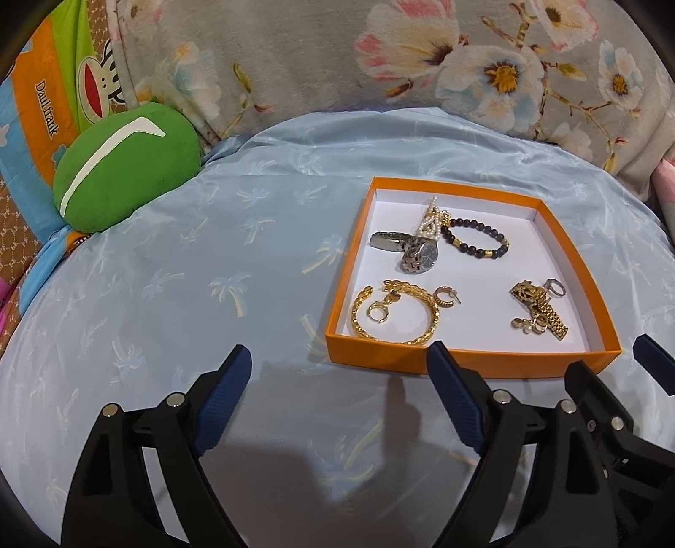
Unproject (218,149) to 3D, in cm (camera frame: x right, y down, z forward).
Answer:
(-26.0, -27.3, 48.1)

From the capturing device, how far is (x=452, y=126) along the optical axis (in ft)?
1.056

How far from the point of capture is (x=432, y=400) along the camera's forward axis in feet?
0.415

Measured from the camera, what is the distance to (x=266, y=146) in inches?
15.72

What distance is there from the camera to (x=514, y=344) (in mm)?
143

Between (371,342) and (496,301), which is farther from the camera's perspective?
(496,301)

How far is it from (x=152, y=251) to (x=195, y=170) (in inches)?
10.30

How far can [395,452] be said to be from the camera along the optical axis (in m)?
0.107

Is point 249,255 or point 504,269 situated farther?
point 249,255

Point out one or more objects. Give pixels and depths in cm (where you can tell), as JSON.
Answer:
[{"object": "gold watch band", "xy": [538, 309]}, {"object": "silver ring", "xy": [555, 287]}, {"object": "orange tray", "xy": [472, 365]}, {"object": "floral grey fabric", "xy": [379, 63], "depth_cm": 32.7}, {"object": "cartoon-print pillow", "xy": [47, 97]}, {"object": "silver watch", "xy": [411, 248], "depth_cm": 20.5}]

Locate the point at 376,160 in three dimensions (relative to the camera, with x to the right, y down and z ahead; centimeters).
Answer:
(5.8, -16.6, 35.2)

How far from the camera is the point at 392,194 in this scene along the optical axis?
10.99 inches

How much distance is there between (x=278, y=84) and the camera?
0.376 m

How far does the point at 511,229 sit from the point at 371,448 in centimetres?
25.6

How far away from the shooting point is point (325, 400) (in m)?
0.133

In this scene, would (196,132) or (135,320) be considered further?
(196,132)

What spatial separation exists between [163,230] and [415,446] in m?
0.365

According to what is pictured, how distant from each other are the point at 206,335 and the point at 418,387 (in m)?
0.148
